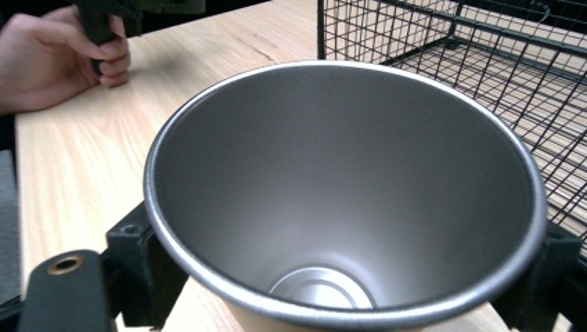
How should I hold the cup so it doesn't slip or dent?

Grip both sides evenly, moderate force.

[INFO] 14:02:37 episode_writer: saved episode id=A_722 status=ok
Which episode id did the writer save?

A_722

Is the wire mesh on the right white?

No, it's black.

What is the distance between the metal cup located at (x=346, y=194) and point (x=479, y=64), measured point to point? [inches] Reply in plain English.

The distance from the metal cup located at (x=346, y=194) to point (x=479, y=64) is 12.4 inches.

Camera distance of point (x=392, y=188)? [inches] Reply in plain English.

The depth of point (x=392, y=188) is 3.7 inches.

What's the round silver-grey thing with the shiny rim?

A metal cup.

